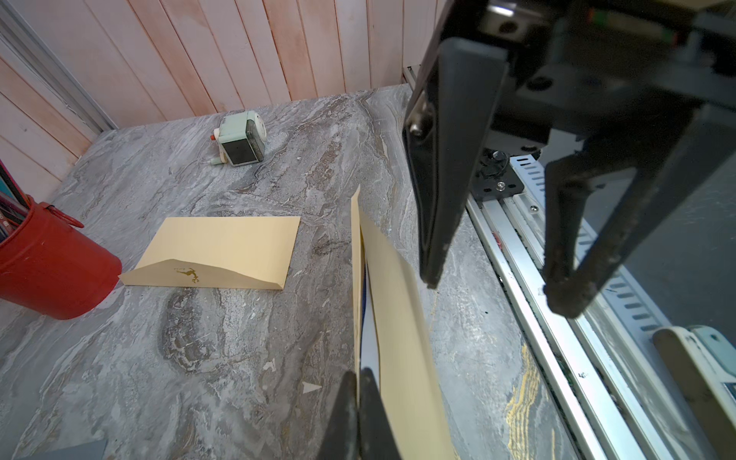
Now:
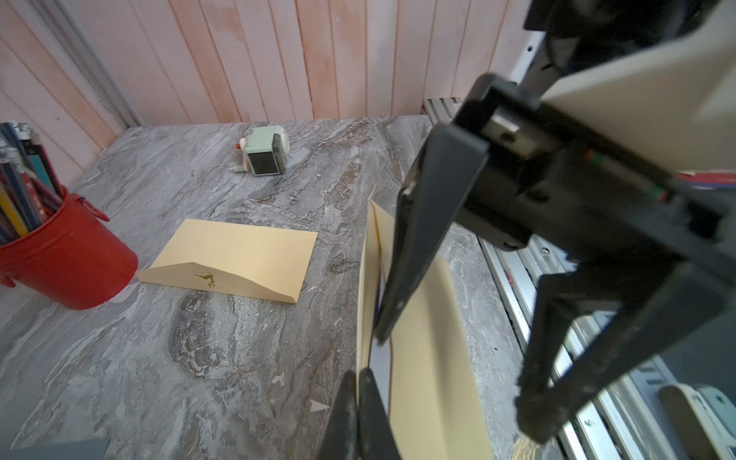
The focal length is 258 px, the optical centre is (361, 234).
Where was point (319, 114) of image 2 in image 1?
[296, 96]
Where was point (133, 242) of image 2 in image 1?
[116, 247]
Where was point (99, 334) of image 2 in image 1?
[89, 340]
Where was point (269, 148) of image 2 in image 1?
[243, 136]
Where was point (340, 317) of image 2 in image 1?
[327, 298]
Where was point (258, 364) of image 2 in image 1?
[248, 353]
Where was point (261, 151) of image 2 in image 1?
[235, 139]
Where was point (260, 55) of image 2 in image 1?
[225, 38]
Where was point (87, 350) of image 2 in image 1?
[78, 357]
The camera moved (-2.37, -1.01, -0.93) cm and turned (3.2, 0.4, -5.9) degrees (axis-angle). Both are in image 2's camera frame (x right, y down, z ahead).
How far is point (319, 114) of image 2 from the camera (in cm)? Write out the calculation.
In image 1: (296, 96)
Lens distortion: small, but non-square pixels can throw off triangulation
Depth by eye ≈ 63.9 cm
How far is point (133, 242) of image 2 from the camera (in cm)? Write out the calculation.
In image 1: (116, 247)
Lens distortion: small
Corrected for the turn = (116, 247) rotated by (-3.2, -0.4, 5.9) degrees = (111, 236)
Disparity in x = 111 - 133 = -22 px
Pixels from centre = 111 - 361 = -250 px
Depth = (focal length · move right - pixels from centre · move ahead) / disparity = (258 · (-2.37) - (-250) · (-0.93)) / (-22) = (-611.46 - 232.5) / (-22) = -843.96 / (-22) = 38.4 cm
